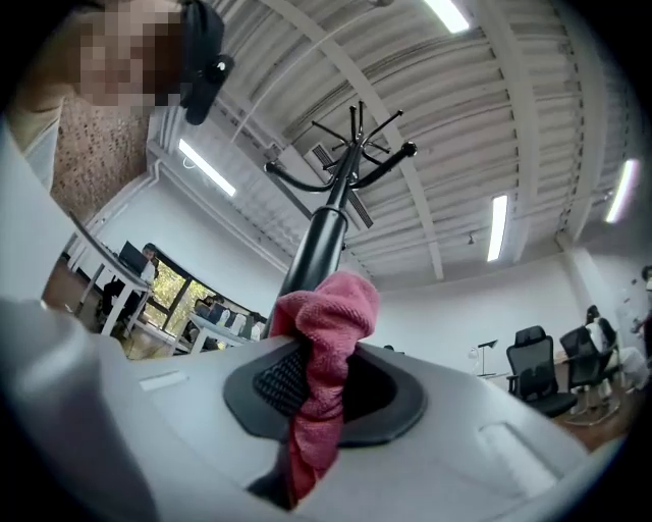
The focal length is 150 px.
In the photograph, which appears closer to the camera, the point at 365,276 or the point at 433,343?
the point at 433,343

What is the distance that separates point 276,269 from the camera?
12.918 feet

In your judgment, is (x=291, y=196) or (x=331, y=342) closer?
(x=331, y=342)

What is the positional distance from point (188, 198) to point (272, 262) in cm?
236.2

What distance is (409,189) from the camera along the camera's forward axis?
1.904 meters

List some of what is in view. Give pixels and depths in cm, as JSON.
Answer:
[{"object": "pole", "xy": [317, 250], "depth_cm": 15.9}, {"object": "cloth", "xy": [324, 337], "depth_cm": 7.9}]

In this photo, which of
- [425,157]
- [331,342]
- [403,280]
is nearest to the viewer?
[331,342]

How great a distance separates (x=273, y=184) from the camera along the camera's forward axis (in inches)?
79.42

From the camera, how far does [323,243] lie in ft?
0.543

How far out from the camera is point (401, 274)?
11.469ft

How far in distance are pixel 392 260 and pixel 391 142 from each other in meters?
2.384

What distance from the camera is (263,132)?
1.462 meters

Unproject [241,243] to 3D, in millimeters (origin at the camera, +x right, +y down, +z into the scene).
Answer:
(-2031, -319, 3346)

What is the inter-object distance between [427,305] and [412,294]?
422 mm

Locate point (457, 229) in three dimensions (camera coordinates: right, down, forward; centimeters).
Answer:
(221.9, -45.6, 213.4)

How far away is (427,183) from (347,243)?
179.5cm

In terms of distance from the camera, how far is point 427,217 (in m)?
1.948

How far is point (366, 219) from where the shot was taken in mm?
2162
